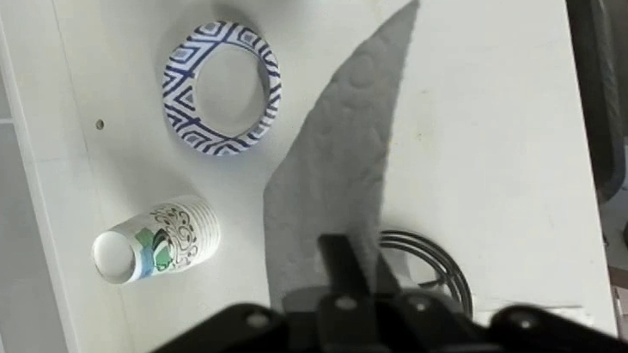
Depth reading at the point at x=249, y=32? (Unit: millimetres)
696
Compare the depth of the point at x=293, y=33 and the grey-looking sheet at pixel x=336, y=158; which is closer to the camera?
grey-looking sheet at pixel x=336, y=158
How far away from the viewer does the point at x=484, y=74 sit? (Unit: millimetres)
663
Report the depth value at the point at x=356, y=108. (Unit: millimetres)
176
Looking at this photo, what's the depth of the point at x=131, y=115? (Unit: millimetres)
801
